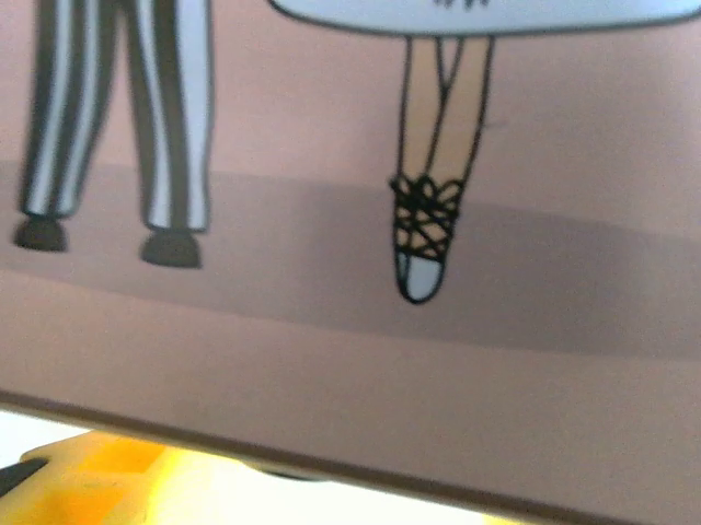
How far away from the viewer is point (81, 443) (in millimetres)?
69

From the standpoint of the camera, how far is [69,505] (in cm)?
6.0

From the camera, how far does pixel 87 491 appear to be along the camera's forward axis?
0.195 feet

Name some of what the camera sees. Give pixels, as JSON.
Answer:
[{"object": "case", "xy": [329, 350]}]
